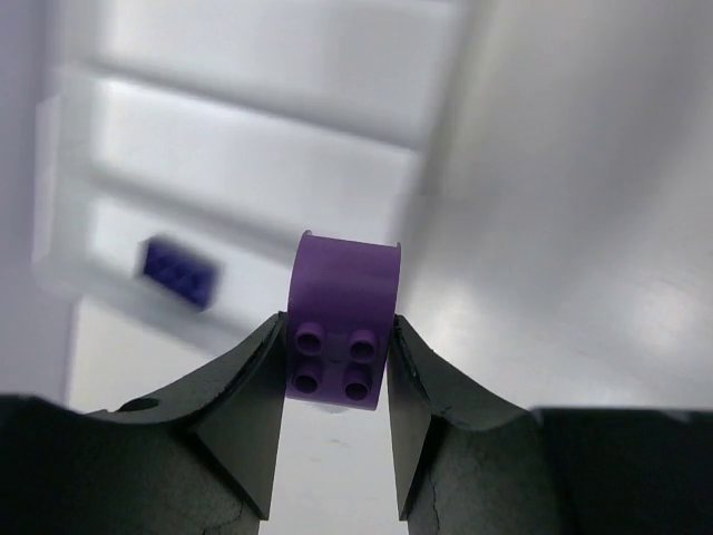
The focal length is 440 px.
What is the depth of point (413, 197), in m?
0.262
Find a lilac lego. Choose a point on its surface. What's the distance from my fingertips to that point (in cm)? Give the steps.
Where the fingertips would meet: at (337, 322), depth ≈ 14.9 cm
Lilac lego: at (345, 281), depth ≈ 12.6 cm
Ahead = object depth − fingertip depth = 12.6 − 14.9 = -2.3 cm
Right of the fingertips ≈ 0.3 cm
Down from the fingertips ≈ -1.4 cm
Total distance = √(ahead² + right² + down²) = √((-2.3)² + 0.3² + (-1.4)²) = 2.7 cm
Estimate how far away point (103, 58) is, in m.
0.314
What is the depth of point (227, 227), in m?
0.322
